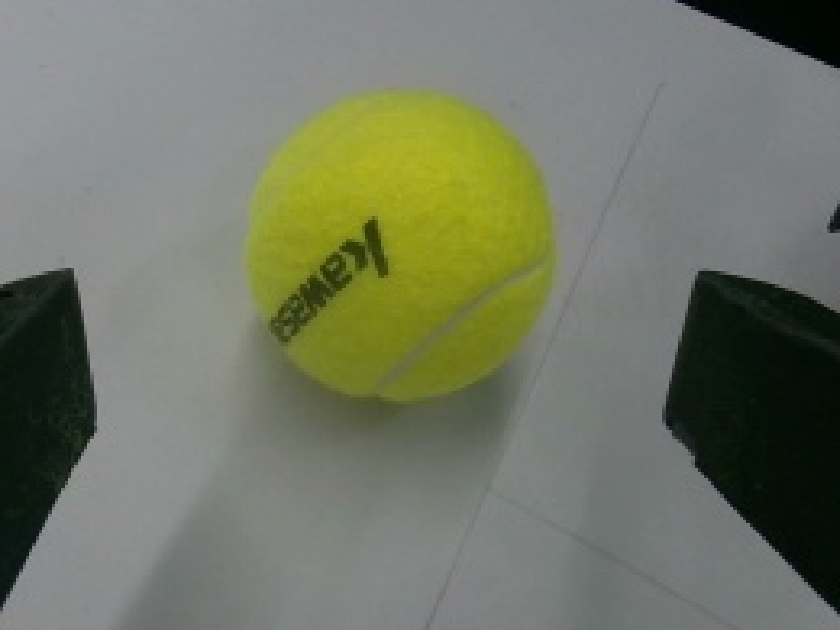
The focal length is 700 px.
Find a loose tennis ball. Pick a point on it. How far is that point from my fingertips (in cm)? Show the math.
Where the fingertips would meet: pixel (366, 337), depth ≈ 10.8 cm
Loose tennis ball: pixel (402, 243), depth ≈ 12.4 cm
Forward = object depth - fingertip depth = 12.4 - 10.8 = 1.6 cm
Right of the fingertips ≈ 0.7 cm
Down from the fingertips ≈ -1.7 cm
Total distance = √(forward² + right² + down²) = √(1.6² + 0.7² + (-1.7)²) = 2.4 cm
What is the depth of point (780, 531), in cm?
7.9
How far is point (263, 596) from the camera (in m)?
0.145
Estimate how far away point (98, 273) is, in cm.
17.8
